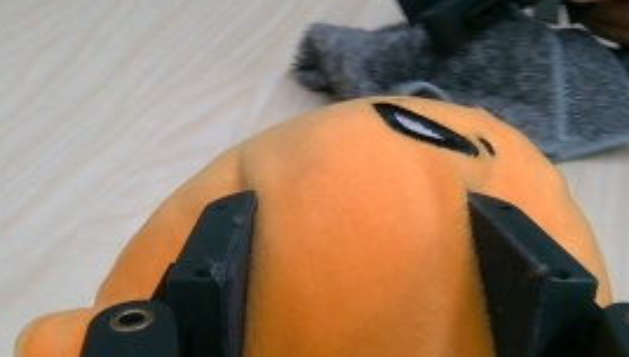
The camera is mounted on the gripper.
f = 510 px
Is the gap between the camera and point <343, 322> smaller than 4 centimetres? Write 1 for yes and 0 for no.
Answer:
0
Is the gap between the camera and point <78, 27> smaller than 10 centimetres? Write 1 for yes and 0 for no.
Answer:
0
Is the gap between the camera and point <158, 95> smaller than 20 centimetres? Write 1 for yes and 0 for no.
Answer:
0
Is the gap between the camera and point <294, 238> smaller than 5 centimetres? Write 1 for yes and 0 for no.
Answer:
0
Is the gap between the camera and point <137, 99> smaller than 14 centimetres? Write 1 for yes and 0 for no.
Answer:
0
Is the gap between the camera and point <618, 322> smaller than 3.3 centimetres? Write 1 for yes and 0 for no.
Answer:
0
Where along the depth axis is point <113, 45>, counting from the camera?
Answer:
Roughly 31.9 centimetres.
